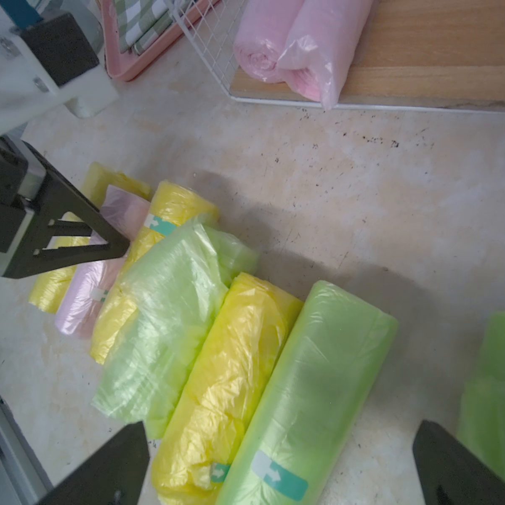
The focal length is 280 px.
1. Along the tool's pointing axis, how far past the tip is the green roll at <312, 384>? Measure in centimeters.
Approx. 3.9 cm.
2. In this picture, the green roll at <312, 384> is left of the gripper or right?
Right.
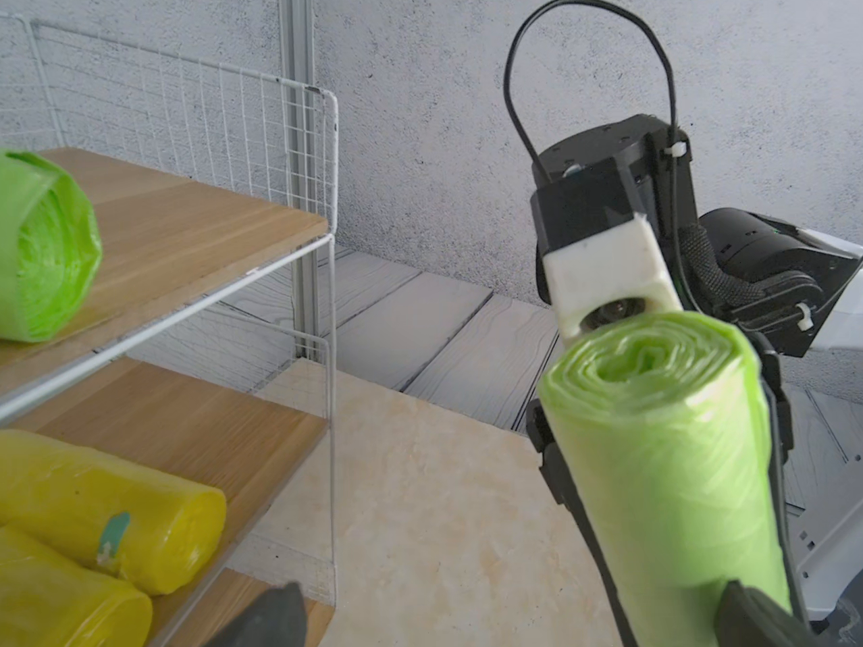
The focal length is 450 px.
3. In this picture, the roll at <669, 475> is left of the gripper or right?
Right.
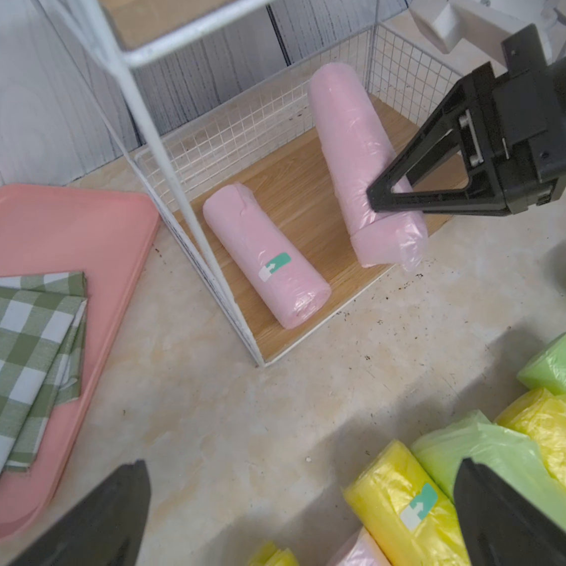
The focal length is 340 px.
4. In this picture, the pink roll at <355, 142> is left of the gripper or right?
Right.
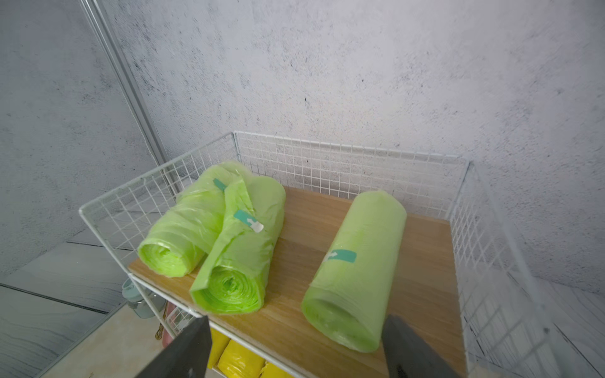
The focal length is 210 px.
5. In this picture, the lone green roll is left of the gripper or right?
Right.
